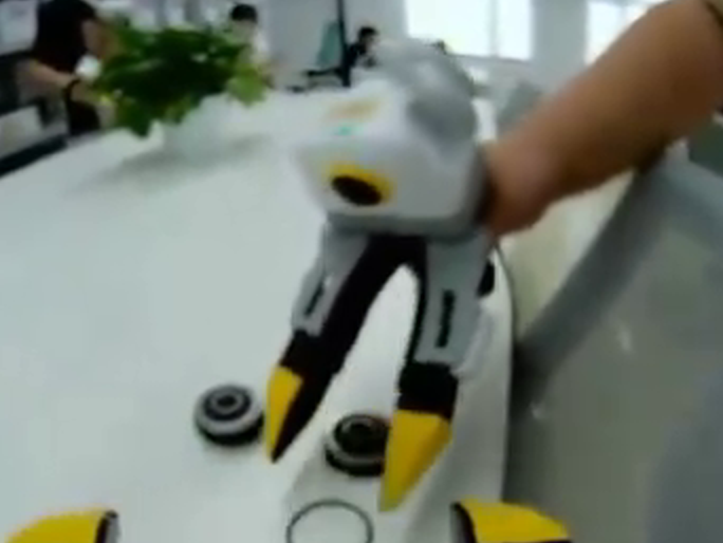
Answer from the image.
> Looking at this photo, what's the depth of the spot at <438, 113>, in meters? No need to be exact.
0.17 m.
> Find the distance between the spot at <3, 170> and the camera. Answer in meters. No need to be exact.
1.94 m.
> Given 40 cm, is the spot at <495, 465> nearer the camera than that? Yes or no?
Yes.
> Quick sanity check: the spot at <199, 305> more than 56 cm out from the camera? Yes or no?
No.
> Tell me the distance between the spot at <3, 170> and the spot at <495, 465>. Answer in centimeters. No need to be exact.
281 cm.
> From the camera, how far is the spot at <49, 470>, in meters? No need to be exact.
0.21 m.
